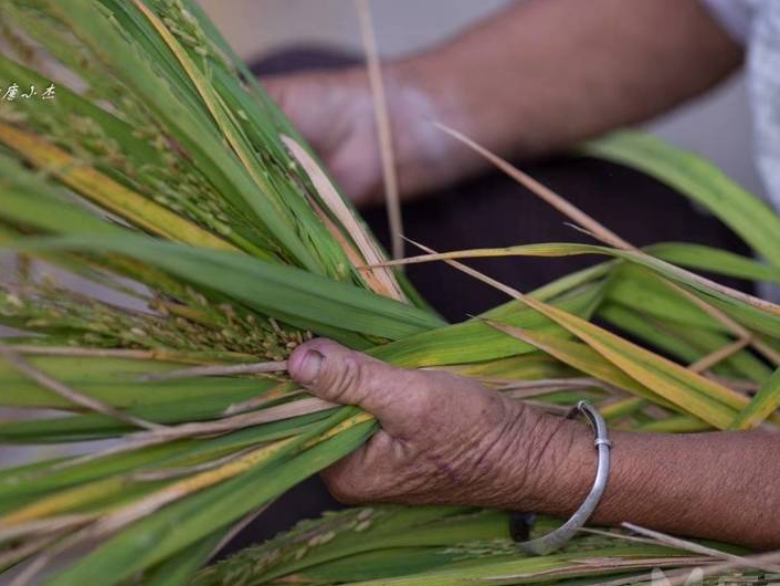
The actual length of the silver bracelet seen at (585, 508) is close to 0.06 metres.
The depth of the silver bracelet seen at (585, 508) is 0.59 metres.
